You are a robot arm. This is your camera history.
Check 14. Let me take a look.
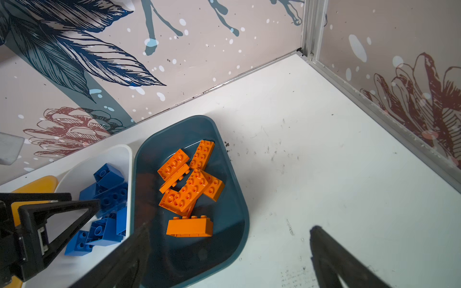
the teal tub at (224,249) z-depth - 9.5 inches
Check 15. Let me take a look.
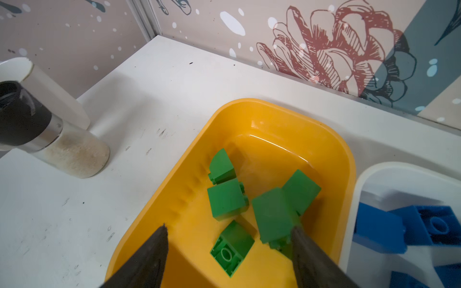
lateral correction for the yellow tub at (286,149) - right
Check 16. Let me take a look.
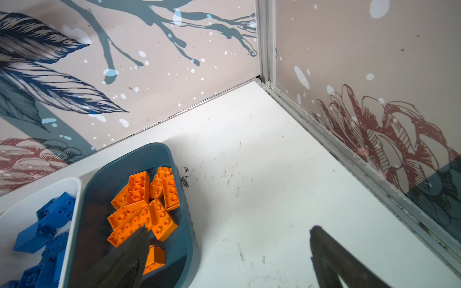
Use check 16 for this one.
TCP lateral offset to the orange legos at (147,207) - 5.6 inches left
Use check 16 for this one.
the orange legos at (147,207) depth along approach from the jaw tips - 5.8 inches
